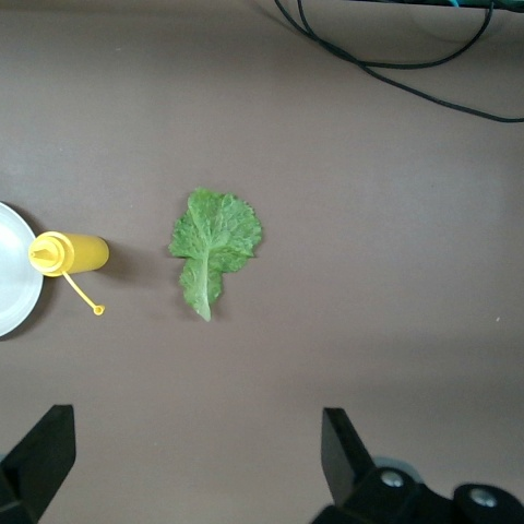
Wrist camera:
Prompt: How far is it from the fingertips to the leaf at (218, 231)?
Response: Around 16.4 in, I'd say.

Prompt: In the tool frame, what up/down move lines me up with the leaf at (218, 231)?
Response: You'd move 2.2 in up.

